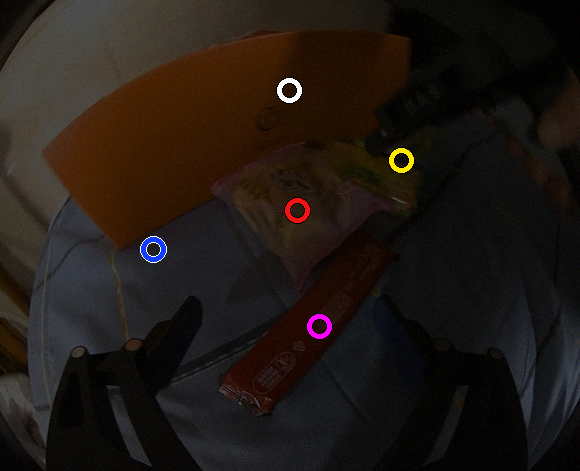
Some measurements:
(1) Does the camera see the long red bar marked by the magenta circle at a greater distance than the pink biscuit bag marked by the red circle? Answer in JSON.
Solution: {"value": false}
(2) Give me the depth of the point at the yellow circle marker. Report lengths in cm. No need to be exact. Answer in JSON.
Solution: {"value_cm": 18}
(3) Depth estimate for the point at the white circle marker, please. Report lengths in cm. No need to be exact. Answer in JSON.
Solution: {"value_cm": 14}
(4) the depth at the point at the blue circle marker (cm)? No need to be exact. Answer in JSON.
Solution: {"value_cm": 16}
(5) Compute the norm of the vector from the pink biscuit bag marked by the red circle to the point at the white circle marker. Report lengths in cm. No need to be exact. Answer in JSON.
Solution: {"value_cm": 9}
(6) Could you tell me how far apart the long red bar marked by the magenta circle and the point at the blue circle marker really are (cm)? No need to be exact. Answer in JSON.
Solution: {"value_cm": 14}
